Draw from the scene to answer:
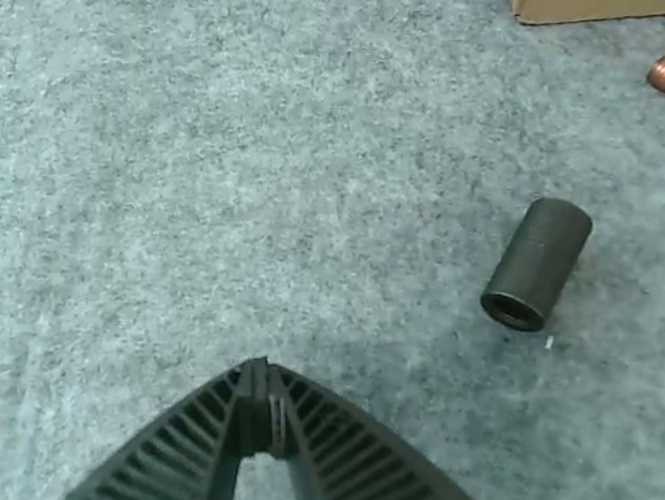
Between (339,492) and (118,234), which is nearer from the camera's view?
(339,492)

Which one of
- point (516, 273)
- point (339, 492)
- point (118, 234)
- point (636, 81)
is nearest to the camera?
point (339, 492)

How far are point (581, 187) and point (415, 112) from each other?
0.056m

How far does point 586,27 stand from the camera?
0.714ft

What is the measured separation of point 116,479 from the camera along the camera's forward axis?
0.085 metres

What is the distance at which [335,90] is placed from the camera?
0.207m

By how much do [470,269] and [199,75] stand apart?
0.113 m

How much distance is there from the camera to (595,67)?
0.210 m

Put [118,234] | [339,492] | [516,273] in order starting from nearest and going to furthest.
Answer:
[339,492], [516,273], [118,234]

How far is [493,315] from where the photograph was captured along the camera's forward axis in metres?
0.171

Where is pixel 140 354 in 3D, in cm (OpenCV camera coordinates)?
(-5.4, 2.9, 16.8)

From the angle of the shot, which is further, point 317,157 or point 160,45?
point 160,45

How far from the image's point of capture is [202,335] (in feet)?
0.558

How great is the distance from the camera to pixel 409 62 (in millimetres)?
212

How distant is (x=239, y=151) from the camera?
0.196 m

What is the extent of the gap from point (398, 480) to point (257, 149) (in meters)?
0.131

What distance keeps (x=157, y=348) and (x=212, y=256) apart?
3.2 centimetres

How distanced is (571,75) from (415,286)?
9.4cm

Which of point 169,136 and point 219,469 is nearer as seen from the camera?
point 219,469

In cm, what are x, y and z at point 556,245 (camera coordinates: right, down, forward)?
(5.9, -0.1, 16.4)

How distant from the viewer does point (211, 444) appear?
97 millimetres

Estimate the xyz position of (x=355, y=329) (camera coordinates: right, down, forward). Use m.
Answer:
(0.006, 0.023, 0.171)

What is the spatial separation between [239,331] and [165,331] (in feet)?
0.070
